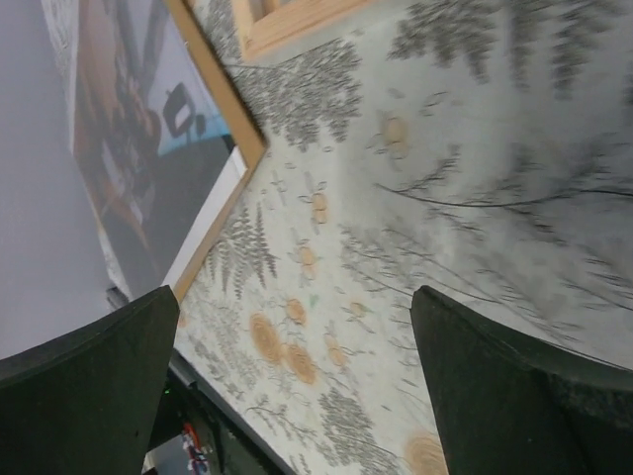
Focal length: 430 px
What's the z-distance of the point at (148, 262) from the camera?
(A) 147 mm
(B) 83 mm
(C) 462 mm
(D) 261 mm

C

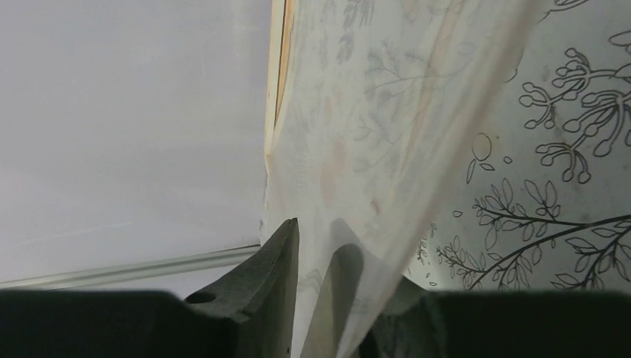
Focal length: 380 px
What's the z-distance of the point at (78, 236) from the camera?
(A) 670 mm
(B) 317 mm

A

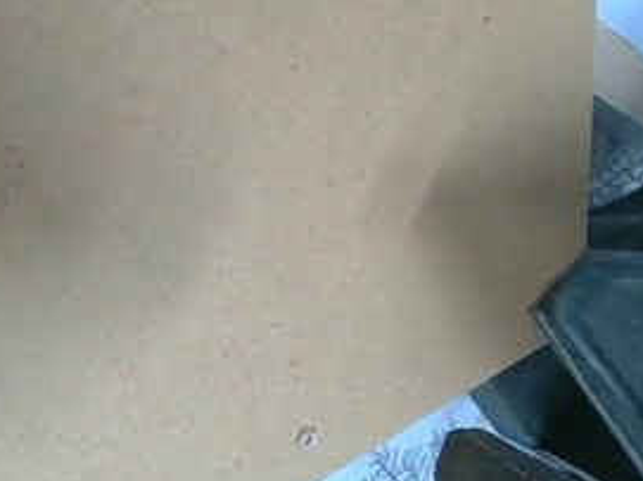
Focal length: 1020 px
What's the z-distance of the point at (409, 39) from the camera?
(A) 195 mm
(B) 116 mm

A

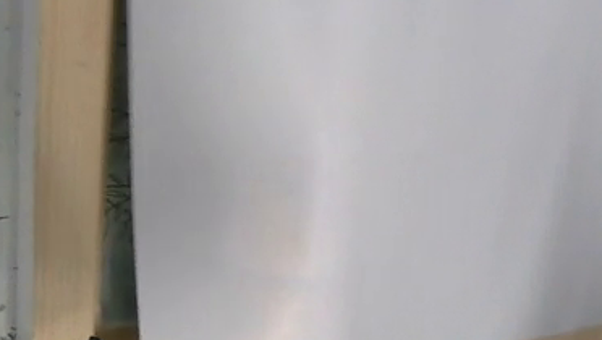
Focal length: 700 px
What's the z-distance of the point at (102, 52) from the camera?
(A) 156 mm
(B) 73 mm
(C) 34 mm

A

